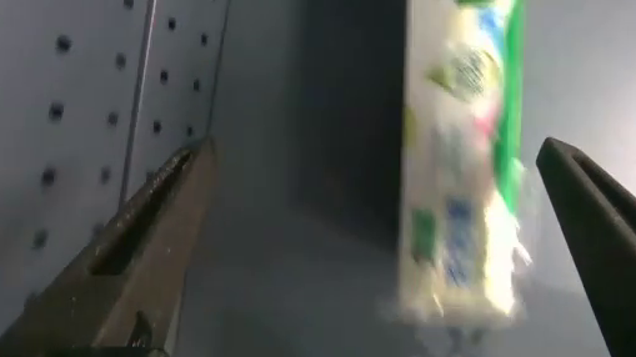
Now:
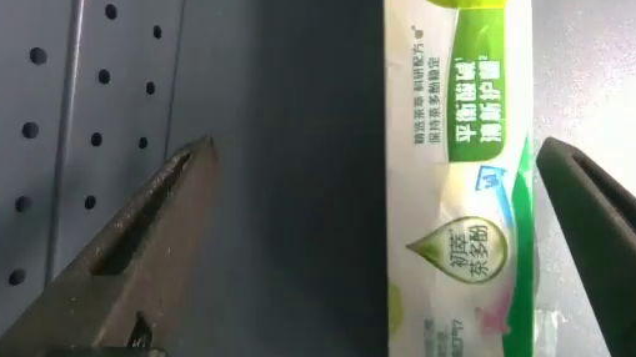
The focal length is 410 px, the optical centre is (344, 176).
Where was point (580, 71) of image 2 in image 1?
out of view
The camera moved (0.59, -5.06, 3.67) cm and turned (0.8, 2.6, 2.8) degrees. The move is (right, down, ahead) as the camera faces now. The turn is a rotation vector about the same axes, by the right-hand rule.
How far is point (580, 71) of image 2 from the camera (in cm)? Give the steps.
In image 1: out of view, so can't triangulate
Depth by eye ~ 14.8 cm
